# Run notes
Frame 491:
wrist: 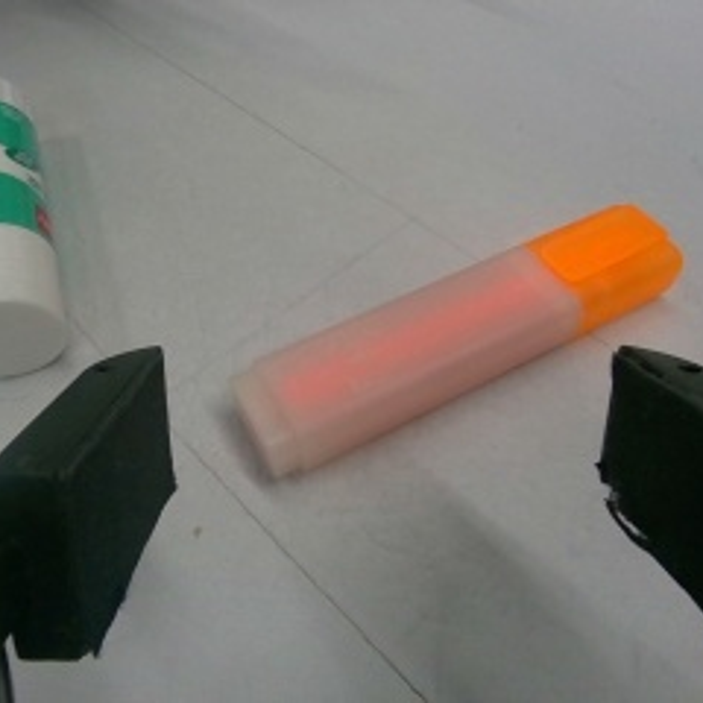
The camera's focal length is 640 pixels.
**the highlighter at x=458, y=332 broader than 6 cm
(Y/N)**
N

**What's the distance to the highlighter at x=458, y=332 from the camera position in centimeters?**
Maybe 14.4 cm.

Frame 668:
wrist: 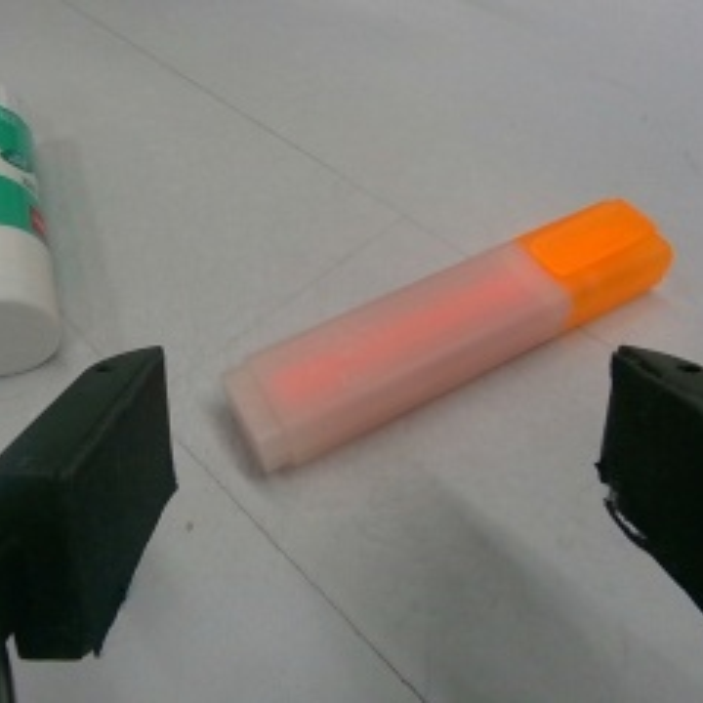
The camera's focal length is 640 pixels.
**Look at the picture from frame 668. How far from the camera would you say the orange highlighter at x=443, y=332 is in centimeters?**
Somewhere near 14.4 cm.

